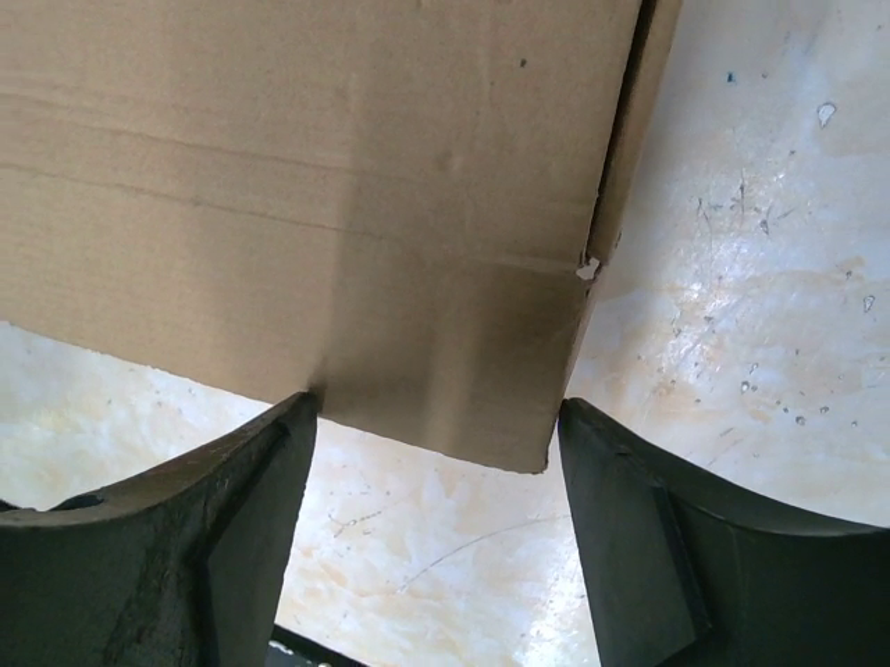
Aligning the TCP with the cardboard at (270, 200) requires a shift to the left.
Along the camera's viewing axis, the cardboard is 12.5 centimeters out.
